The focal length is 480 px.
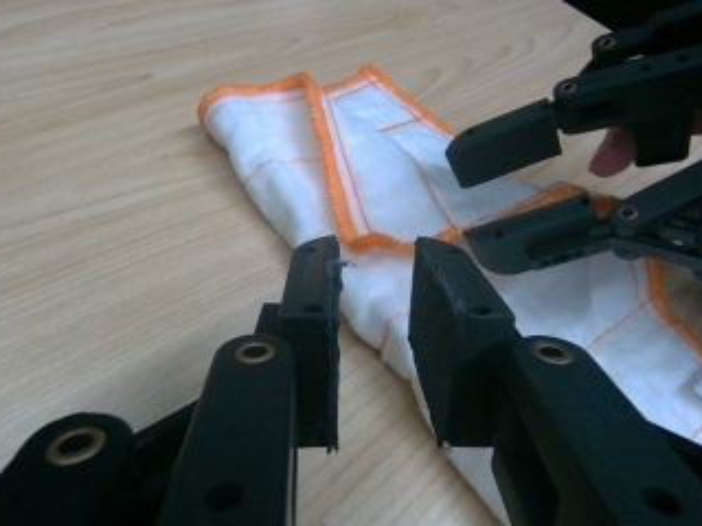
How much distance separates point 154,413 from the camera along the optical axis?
14.2cm

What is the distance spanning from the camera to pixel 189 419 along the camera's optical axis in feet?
0.229

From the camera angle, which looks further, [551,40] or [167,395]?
[551,40]

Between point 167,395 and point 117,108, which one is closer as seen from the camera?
point 167,395

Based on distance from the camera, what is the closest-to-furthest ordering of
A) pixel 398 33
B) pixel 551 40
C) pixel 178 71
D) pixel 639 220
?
pixel 639 220, pixel 178 71, pixel 398 33, pixel 551 40

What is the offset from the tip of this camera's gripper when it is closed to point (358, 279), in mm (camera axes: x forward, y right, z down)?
(57, -2, -2)

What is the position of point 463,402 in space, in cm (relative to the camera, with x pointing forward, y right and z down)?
(7.9, 1.8, 2.3)

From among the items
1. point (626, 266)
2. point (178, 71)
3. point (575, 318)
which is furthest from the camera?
point (178, 71)

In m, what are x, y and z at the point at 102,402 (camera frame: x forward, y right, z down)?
(0.140, -0.075, 0.042)

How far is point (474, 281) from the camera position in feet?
0.283

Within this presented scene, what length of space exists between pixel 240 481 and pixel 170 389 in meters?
0.109

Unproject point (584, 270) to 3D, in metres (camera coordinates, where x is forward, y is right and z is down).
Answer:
(0.213, 0.102, 0.003)

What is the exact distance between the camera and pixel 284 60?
10.85 inches

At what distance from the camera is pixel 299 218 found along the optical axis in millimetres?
186

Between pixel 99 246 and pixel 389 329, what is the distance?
0.110 m

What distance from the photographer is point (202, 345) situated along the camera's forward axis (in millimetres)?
159

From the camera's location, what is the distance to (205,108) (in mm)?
203

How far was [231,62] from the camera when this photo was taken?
0.262 metres

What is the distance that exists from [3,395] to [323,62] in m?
0.234

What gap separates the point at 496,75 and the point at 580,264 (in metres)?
0.169

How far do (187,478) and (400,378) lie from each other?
0.126m

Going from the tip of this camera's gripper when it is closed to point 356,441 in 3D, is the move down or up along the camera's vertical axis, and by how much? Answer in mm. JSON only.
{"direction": "down", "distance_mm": 50}

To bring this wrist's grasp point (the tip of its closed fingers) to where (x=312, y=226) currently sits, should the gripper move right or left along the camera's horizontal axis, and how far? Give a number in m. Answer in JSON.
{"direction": "left", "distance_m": 0.020}

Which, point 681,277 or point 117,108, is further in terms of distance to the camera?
point 681,277

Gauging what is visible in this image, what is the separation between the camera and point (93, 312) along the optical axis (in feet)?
0.513

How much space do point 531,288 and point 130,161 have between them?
178 millimetres

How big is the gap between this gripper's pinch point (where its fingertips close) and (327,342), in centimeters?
3.8
